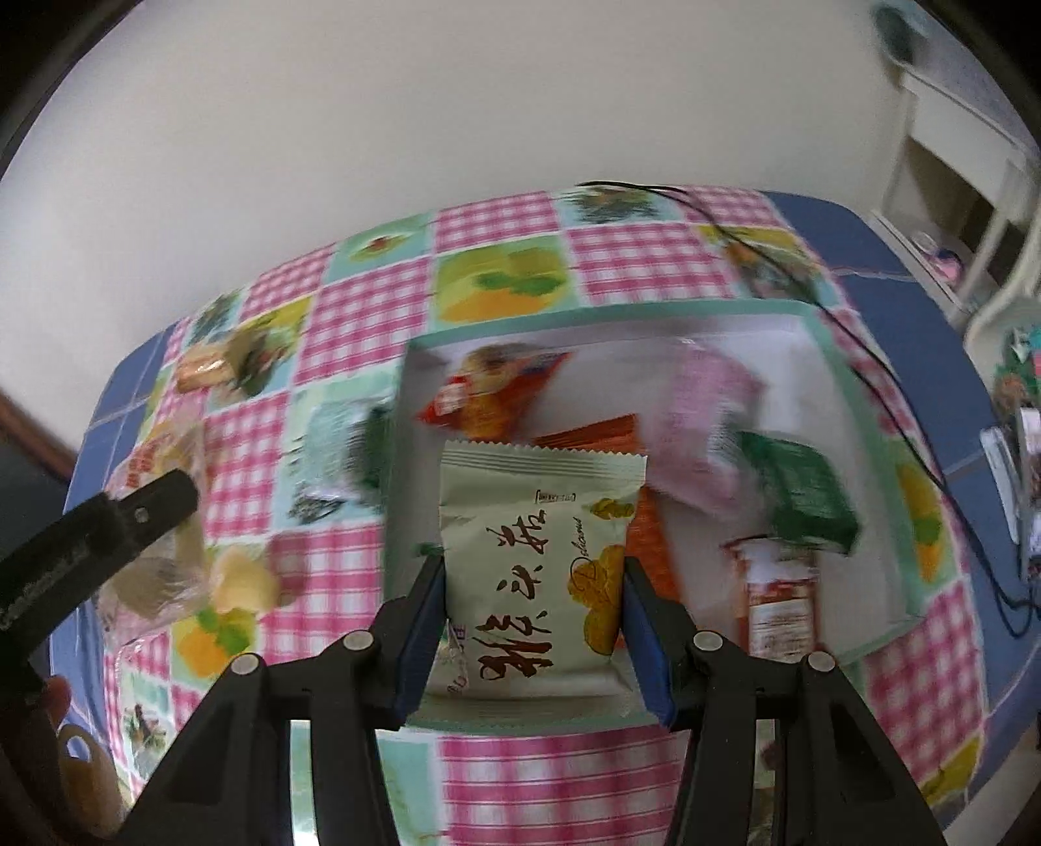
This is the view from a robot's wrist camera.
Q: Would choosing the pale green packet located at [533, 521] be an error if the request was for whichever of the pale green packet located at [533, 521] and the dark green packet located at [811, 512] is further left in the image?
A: no
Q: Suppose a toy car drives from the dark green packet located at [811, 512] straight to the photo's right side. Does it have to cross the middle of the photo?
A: no
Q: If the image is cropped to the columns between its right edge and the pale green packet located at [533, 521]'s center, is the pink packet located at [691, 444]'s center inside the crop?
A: yes
